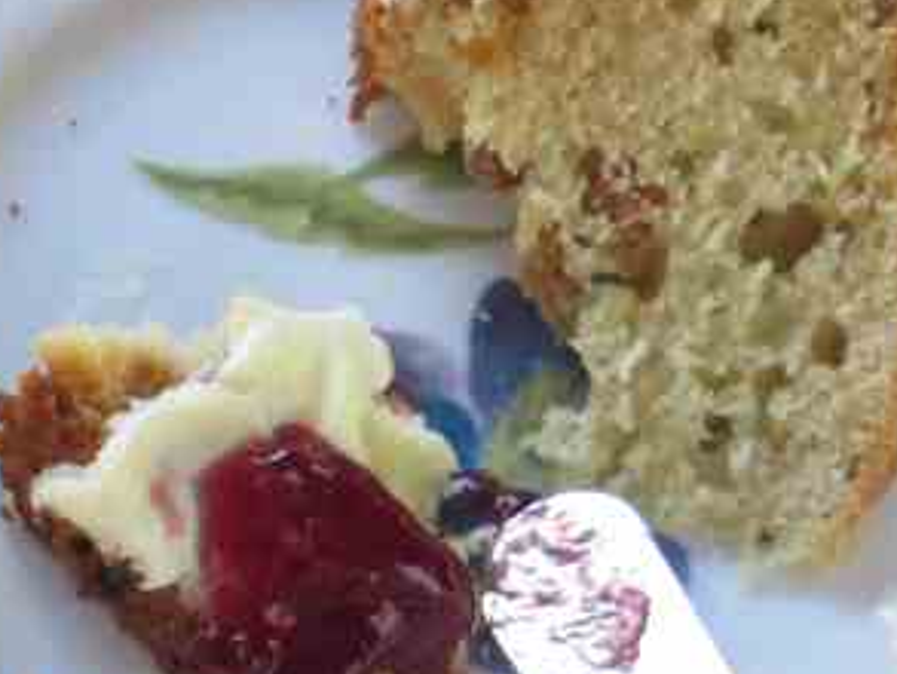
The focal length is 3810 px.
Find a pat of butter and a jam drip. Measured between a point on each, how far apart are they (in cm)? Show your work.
Pat of butter: pixel (234, 415), depth ≈ 43.3 cm
Jam drip: pixel (313, 611), depth ≈ 42.4 cm
Gap across the image ≈ 2.4 cm
Depth gap = 43.3 - 42.4 = 0.9 cm
Total distance = √(gap across the image² + depth gap²) = √(2.4² + 0.9²) = 2.6 cm
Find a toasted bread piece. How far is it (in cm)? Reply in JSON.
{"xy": [71, 439], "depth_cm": 43.8}
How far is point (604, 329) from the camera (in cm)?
46.3
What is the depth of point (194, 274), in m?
0.464
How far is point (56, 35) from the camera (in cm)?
47.3
